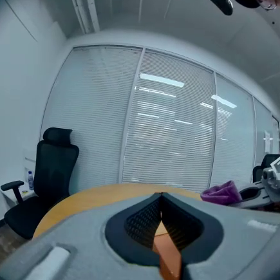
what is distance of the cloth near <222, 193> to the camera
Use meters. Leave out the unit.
0.132
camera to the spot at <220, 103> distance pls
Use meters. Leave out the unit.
1.091
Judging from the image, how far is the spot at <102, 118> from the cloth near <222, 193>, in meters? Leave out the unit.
1.166
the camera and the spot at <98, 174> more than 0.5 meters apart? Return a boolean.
True
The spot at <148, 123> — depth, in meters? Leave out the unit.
1.063
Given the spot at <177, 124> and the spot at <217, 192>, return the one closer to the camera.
spot at <217, 192>
